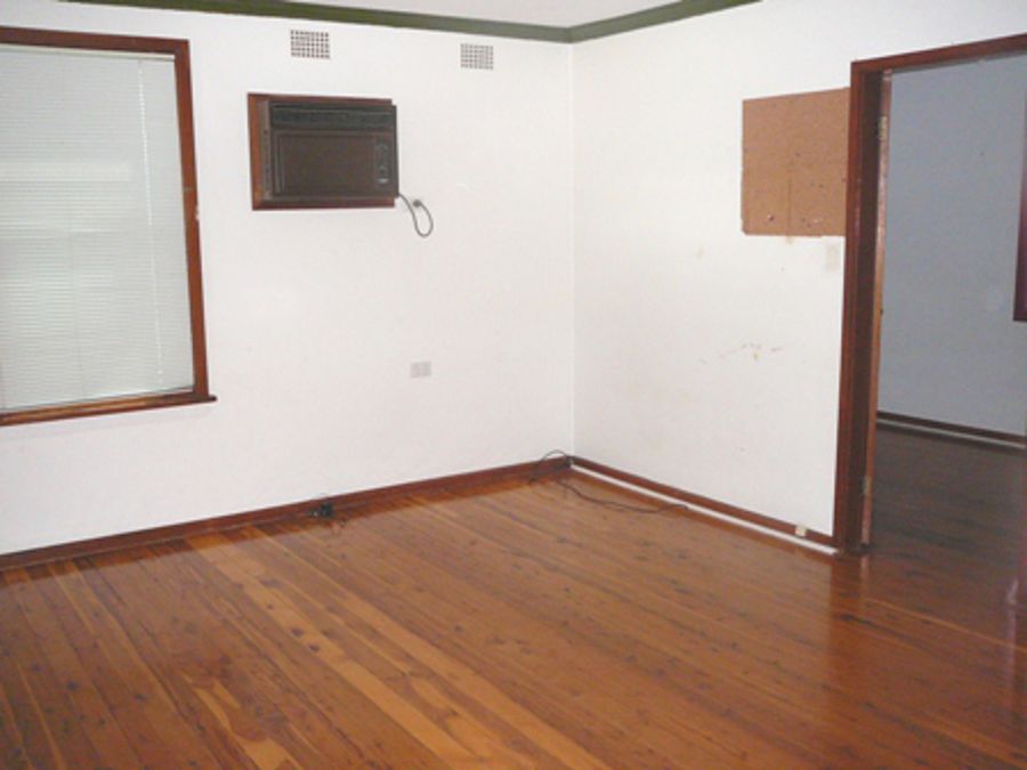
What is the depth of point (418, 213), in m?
5.340
